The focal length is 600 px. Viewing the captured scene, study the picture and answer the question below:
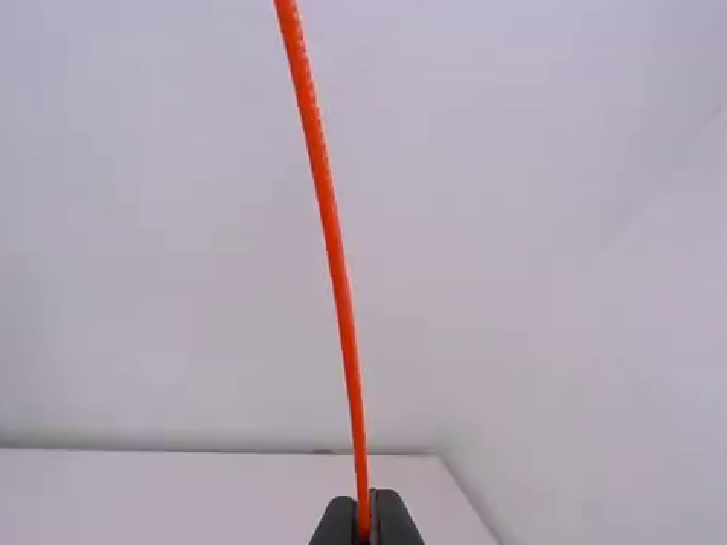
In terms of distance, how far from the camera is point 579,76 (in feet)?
2.049

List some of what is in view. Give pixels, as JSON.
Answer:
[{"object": "tie", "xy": [329, 242]}]

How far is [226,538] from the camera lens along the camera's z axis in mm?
580

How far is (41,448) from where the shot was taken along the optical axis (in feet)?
1.851

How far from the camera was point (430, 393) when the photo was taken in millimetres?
840

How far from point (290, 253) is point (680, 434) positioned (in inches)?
20.04

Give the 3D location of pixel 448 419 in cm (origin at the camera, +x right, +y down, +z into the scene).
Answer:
(13.0, 22.5, 90.0)

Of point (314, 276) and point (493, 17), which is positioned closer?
point (493, 17)

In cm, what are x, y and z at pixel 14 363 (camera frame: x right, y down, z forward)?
(-29.7, 7.7, 50.1)

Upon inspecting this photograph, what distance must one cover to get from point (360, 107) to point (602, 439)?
0.533 m

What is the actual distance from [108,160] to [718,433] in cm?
68.8

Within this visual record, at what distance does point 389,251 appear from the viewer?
641 millimetres

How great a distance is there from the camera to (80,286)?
49.1cm

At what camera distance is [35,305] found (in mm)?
482

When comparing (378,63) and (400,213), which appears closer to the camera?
(378,63)

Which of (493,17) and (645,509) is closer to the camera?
(493,17)

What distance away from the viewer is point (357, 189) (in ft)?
1.880

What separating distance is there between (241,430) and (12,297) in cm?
30.6
